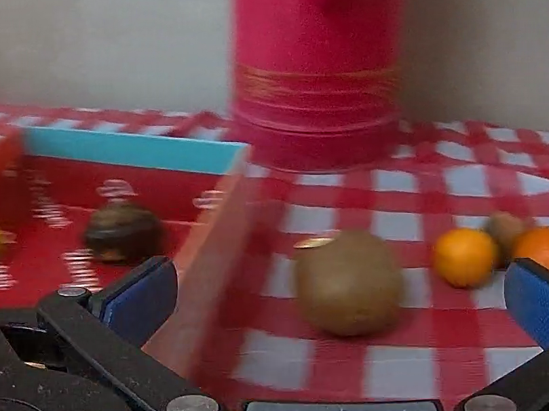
> Moving the kiwi only sideways to close the gap with the dark brown fruit at (x=118, y=230), does it go right or left?
(a) right
(b) left
b
> With the photo rotated by two full turns, is the kiwi to the right or left of the dark brown fruit at (x=118, y=230)?
(a) right
(b) left
a
